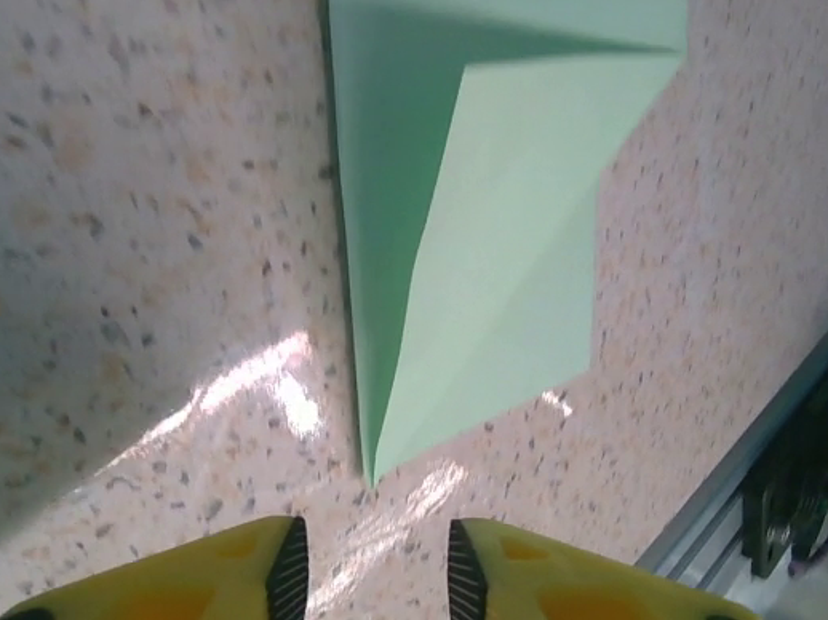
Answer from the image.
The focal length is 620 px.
**Question:** How much higher or lower than the tool line is the thin mint-green creased paper sheet at (502, 39), as seen by the wrist camera? Reply in plain English.
**Answer:** Move 6.6 centimeters up.

**Question:** Please say whether the thin mint-green creased paper sheet at (502, 39) lies to the right of the robot's hand. (yes/no)
**Answer:** yes

**Question:** 4 centimeters forward along the gripper axis — would that still leave it short of the thin mint-green creased paper sheet at (502, 39)? (yes/no)
**Answer:** yes

